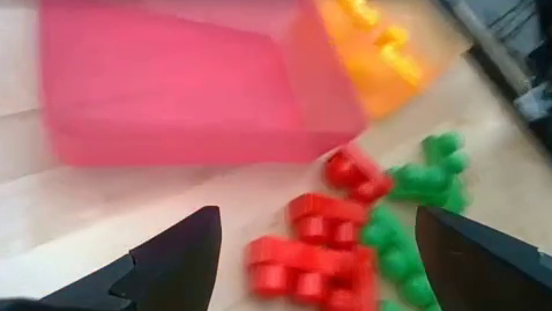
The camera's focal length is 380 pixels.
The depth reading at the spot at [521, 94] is 718 mm.
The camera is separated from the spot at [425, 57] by 607 mm.
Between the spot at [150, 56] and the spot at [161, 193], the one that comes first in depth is the spot at [161, 193].
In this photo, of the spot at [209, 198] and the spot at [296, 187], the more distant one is the spot at [296, 187].
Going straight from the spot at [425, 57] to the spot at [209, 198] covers 471 mm.
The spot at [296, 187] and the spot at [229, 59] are 153 mm apart.
